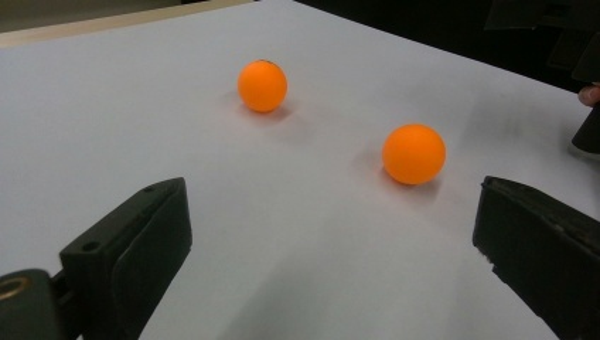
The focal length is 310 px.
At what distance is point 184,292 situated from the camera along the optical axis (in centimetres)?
14.1

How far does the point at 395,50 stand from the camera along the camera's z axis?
1.342 ft

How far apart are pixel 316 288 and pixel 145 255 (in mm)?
102

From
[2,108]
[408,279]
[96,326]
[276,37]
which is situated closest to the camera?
[96,326]

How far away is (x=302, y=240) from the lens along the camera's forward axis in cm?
17.0

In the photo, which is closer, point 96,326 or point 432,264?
point 96,326

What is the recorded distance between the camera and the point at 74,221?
16.0 centimetres

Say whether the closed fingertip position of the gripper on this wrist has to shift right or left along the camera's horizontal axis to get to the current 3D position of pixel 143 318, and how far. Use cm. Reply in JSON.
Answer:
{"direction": "left", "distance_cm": 4.3}

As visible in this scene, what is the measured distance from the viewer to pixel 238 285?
0.147 meters

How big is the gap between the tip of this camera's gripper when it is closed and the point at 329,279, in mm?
63

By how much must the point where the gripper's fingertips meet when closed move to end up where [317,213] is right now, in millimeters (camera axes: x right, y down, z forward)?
(1, 18, 72)

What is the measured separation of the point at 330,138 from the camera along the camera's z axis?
0.243 m

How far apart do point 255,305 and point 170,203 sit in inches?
3.32

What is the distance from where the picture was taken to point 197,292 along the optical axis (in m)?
0.142

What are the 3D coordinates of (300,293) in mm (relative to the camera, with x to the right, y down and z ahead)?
(0, 59, 147)

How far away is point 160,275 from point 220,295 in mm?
77

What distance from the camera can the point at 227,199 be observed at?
7.29 inches

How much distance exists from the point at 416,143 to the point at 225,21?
1.075 ft

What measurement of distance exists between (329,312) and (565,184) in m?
0.223

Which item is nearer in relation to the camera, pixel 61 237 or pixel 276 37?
pixel 61 237

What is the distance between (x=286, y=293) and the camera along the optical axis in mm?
146

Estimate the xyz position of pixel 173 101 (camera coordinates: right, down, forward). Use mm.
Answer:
(-106, -57, 255)

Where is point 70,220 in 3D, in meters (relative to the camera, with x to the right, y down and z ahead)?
(-0.122, 0.026, 0.161)

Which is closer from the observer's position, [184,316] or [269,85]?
[184,316]

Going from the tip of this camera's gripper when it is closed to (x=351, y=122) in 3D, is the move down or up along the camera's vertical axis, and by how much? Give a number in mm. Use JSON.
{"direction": "up", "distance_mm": 48}

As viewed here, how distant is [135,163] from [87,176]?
0.089 feet

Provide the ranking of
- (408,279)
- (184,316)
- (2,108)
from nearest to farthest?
1. (184,316)
2. (408,279)
3. (2,108)
